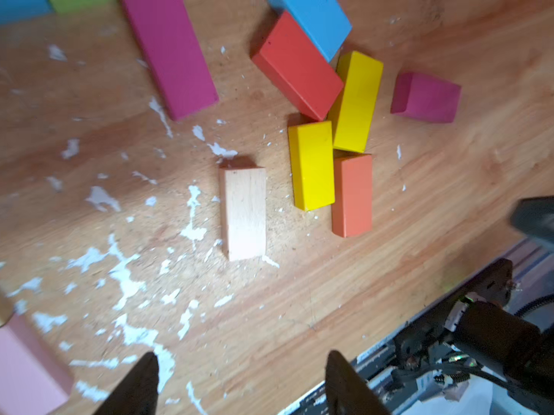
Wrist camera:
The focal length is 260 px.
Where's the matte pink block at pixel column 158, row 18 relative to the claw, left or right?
left
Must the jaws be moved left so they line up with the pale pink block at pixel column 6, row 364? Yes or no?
yes
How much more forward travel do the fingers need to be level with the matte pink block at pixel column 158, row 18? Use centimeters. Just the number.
9.9
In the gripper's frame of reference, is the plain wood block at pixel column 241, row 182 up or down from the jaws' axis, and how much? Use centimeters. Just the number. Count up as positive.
3.3
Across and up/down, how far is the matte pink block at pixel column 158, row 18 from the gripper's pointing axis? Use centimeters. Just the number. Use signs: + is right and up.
[-4.3, 11.6]
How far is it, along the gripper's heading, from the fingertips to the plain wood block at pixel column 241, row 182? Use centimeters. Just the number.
9.8
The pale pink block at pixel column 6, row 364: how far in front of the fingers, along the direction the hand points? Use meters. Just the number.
0.031
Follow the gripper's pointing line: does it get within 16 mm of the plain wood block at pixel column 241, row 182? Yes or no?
no
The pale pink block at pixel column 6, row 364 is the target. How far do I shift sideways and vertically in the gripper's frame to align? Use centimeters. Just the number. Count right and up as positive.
[-13.1, -4.3]
